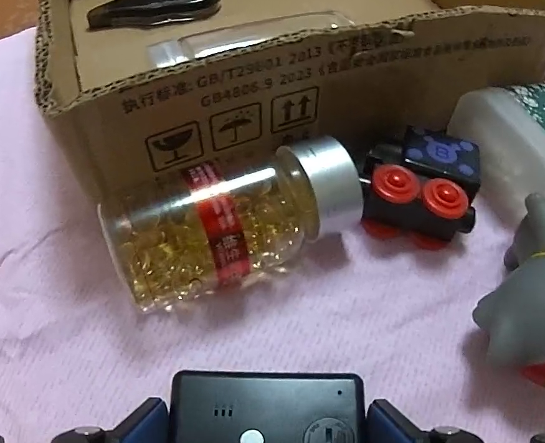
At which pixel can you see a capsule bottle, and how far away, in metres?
(225, 228), 0.150 metres

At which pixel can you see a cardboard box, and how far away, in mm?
(306,85), 169 mm

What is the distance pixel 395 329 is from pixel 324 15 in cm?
14.2

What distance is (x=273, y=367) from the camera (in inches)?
6.35

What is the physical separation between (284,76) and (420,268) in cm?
9.5

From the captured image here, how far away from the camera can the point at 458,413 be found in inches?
5.93

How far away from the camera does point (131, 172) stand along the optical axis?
0.17m

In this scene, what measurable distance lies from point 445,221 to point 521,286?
43 millimetres

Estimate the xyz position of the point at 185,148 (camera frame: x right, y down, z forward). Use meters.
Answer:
(-0.032, -0.027, 0.169)

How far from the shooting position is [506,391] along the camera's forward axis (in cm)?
15.5

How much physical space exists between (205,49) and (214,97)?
0.03 m

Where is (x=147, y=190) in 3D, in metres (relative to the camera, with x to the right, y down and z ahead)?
(-0.043, -0.011, 0.157)

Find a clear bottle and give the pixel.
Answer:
(250, 38)

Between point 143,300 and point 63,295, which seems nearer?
point 143,300

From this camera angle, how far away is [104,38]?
26.5 cm

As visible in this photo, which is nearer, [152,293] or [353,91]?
[152,293]

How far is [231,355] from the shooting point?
6.44 inches

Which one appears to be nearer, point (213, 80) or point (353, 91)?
point (213, 80)

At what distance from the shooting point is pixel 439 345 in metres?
0.17

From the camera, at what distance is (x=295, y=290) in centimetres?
18.0
